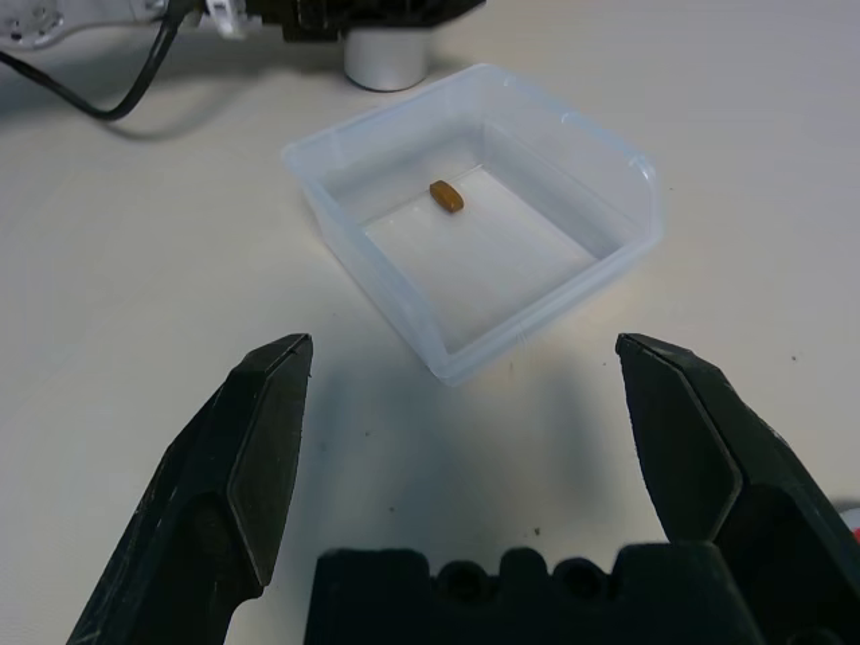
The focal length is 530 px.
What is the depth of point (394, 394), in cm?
19.0
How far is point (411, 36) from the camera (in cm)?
27.8
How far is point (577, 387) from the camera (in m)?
0.184
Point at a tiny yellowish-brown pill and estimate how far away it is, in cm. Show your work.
Position in the image: (445, 196)
Edge pixels: (433, 184), (460, 211)
Size in pixels = √((460 - 433)² + (211 - 184)²) = 38 px
Real size ≈ 1.7 cm
Distance = focal length × real size / size in pixels = 530 × 1.7 / 38 = 23.7 cm
